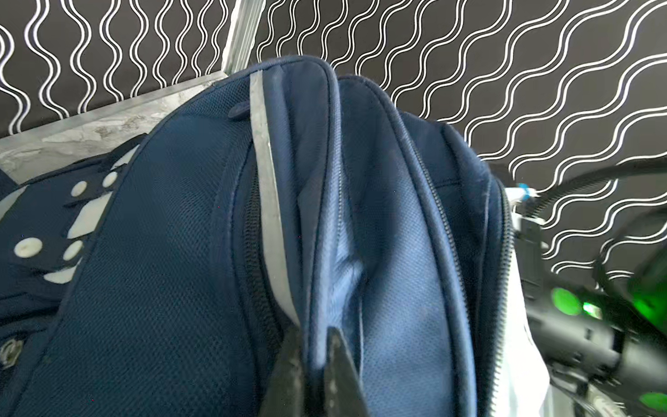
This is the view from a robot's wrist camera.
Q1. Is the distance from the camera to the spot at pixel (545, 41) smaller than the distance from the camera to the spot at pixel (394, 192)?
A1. no

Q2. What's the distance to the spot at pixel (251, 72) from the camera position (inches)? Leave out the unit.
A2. 6.7

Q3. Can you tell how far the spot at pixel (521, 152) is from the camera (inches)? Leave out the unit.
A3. 18.1

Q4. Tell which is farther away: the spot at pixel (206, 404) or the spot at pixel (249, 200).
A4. spot at pixel (249, 200)

